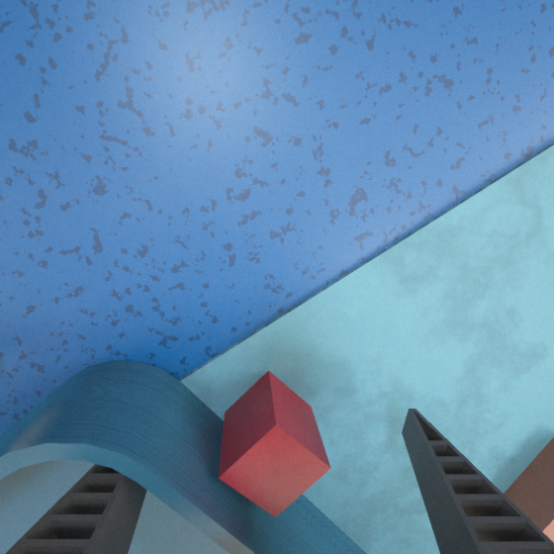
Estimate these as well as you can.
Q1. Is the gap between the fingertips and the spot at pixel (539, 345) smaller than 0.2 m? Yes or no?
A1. Yes

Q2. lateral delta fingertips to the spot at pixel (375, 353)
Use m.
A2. Right: 0.05 m

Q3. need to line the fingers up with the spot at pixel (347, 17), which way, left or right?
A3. Right

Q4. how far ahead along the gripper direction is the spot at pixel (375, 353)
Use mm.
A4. 28 mm

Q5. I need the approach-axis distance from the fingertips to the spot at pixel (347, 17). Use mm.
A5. 64 mm

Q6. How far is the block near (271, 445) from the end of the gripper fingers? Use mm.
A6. 20 mm

